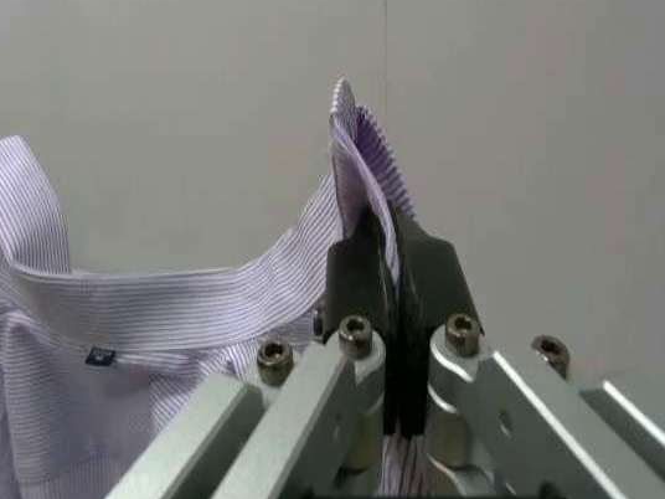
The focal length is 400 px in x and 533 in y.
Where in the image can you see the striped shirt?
[138,309]

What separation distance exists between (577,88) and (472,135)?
0.505 feet

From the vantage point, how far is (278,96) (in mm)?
846

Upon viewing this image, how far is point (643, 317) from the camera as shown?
56.0 centimetres

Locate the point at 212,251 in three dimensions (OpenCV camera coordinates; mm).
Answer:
(-311, 3, 1059)

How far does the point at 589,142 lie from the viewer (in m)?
0.56

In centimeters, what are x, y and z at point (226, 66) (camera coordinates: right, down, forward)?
(-23.9, -30.9, 90.9)

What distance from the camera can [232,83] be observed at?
0.91 meters

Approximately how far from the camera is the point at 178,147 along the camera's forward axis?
105.3 cm

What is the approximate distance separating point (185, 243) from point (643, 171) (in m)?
1.01

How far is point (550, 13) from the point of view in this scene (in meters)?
0.55

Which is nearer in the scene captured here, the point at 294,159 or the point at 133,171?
the point at 294,159

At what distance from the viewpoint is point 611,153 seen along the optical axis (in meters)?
0.55

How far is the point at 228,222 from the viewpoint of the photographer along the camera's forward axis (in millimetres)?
1005

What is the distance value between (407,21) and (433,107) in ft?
0.38

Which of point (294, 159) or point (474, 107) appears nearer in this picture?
point (474, 107)

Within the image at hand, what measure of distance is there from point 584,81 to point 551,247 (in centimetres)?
18.5

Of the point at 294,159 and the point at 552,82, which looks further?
the point at 294,159
